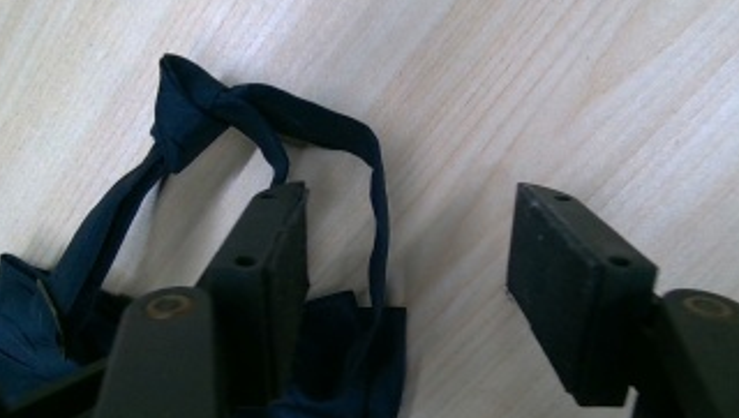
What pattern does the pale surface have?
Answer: Woodgrain
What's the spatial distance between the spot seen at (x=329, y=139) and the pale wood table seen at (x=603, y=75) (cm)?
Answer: My estimate is 6.8 cm.
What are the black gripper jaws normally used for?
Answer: Grasping and holding objects
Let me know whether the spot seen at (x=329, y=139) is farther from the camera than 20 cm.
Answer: No.
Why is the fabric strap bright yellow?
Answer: The fabric strap isn't yellow; it's dark navy blue.
